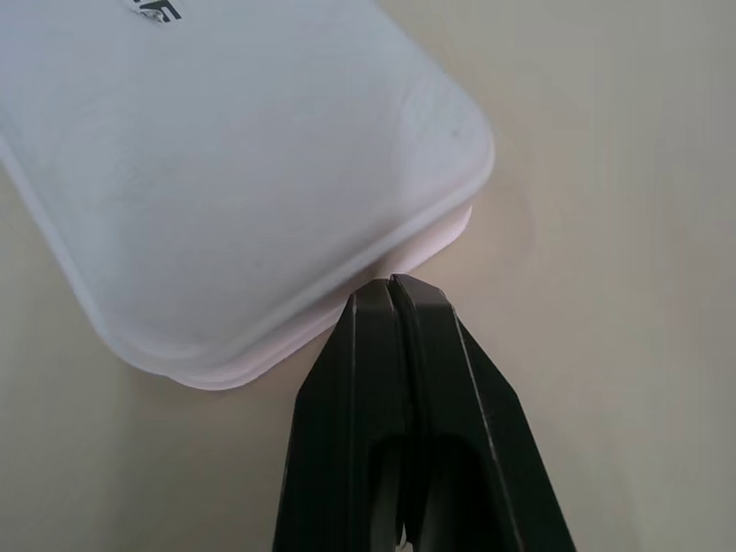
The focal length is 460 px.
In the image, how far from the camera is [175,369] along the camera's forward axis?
0.257 ft

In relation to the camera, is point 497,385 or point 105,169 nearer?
point 497,385

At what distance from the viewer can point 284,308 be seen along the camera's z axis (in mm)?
81

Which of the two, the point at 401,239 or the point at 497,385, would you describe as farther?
the point at 401,239

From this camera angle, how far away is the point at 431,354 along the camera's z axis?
0.063m

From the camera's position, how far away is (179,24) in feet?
0.350

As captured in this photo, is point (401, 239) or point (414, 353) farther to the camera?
point (401, 239)

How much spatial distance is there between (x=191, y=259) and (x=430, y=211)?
4.7 cm

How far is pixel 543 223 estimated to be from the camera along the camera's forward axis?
119 millimetres

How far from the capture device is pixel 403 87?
0.327 ft

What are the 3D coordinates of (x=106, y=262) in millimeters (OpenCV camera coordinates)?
(-47, -2, 83)

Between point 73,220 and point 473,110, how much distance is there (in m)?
0.086

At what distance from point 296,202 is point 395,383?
0.042m

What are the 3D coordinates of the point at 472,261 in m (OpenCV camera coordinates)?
(0.027, -0.003, 0.112)

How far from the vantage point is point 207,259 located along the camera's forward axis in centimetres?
8.2

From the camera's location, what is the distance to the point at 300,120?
0.096m

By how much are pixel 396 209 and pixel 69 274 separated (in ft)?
0.207

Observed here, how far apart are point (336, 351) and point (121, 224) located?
51 millimetres

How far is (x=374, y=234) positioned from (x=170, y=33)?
71mm

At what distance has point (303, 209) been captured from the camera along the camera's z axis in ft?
0.284

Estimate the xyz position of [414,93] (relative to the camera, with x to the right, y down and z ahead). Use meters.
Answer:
(0.012, -0.040, 0.099)
